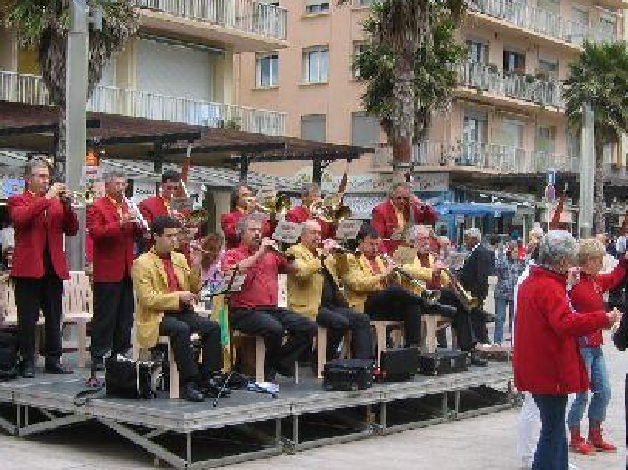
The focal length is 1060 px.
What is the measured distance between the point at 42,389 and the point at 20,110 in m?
17.2

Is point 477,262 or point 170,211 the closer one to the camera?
point 170,211

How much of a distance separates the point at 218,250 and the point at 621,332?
4.97 m

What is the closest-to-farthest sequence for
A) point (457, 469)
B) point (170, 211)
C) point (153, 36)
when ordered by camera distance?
point (457, 469)
point (170, 211)
point (153, 36)

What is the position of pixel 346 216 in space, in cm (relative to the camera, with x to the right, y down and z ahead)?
(36, -20, 1160)

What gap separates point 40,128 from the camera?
22.2 meters

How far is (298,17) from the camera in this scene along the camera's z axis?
41.3 m

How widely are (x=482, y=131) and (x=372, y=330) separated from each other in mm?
32517

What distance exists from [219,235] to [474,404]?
11.8 ft

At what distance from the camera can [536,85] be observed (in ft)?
143

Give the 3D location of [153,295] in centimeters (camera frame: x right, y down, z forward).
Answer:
(-128, 48, 854)

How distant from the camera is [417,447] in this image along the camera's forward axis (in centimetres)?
925

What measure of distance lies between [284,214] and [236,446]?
2515mm

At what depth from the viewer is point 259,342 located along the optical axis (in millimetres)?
9433

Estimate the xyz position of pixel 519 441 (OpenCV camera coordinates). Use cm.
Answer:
(163, 164, 827)

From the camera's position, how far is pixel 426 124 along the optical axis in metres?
31.1

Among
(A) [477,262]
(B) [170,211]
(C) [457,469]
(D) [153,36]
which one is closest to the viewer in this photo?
(C) [457,469]

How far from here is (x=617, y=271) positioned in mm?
8652

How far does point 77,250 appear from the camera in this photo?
11960 mm

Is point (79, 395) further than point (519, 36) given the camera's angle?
No

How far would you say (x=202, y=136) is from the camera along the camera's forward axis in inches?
1012

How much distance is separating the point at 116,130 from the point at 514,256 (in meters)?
11.0

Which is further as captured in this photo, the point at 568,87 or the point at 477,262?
the point at 568,87
